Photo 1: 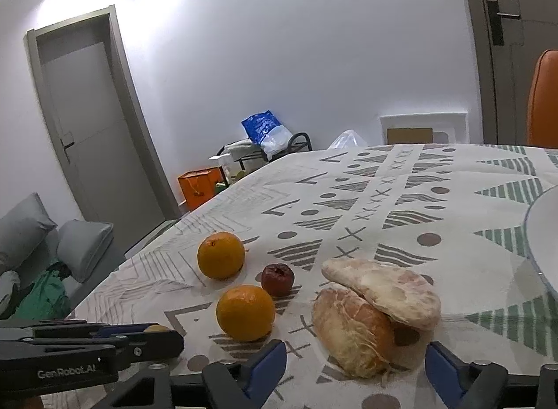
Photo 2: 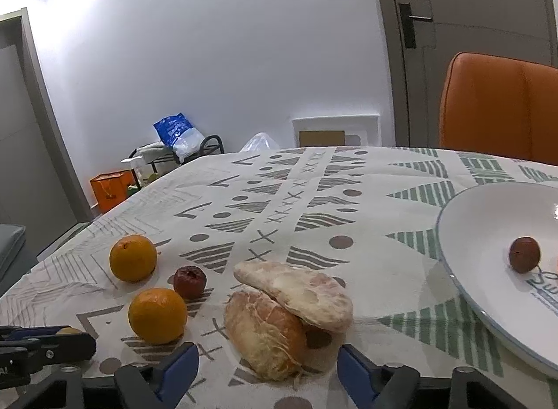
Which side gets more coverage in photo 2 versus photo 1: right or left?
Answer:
right
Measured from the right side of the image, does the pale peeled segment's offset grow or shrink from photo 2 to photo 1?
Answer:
shrink
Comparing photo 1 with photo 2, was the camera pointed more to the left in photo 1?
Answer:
yes
